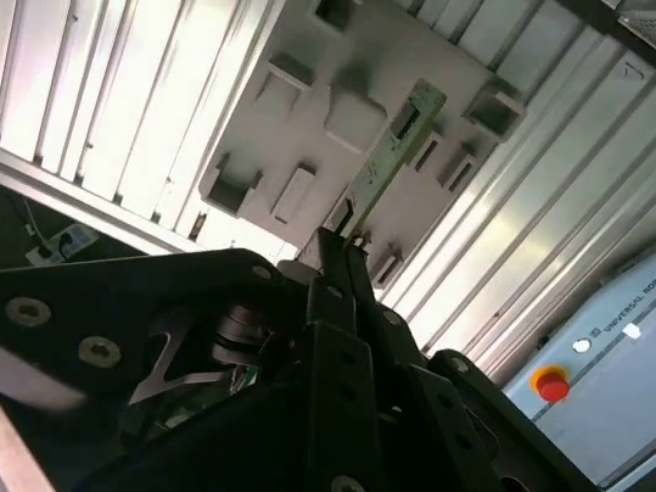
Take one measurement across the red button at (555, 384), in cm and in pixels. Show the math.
Actual span ≈ 2.9 cm
Edges: (539, 393), (566, 380)
Apparent span = √((566 - 539)² + (393 - 380)²) = 30 px
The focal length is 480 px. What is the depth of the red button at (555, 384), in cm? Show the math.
Depth = focal length × actual span / apparent span = 480 × 2.9 / 30 = 46.4 cm
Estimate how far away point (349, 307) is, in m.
0.12
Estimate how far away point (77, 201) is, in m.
0.47
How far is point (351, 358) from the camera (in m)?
0.09
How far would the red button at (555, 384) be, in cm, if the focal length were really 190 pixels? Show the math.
Depth = focal length × actual span / apparent span = 190 × 2.9 / 30 = 18.4 cm
